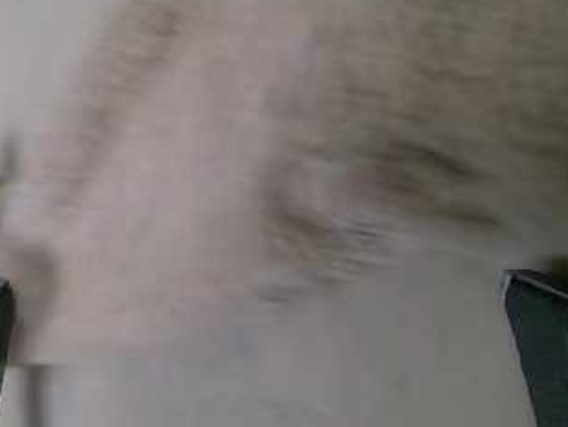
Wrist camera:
### I want the depth gap: how far behind the point at 563,382 is the point at 264,350 in centimetres?
about 8.7 centimeters

### How far is the point at 563,382 from the point at 211,374 in centimetres?
about 12.8 centimeters

### How far off is the point at 264,350 from the point at 204,378 in centimetres?
about 3.9 centimeters

### Measure how much further back the point at 211,374 is relative to the point at 510,266. Give it in centimetres.
about 9.7 centimeters

### Please report how much more distance separates the camera from the point at 187,374 than from the point at 286,360. Give it in centimetres.
about 5.0 centimeters

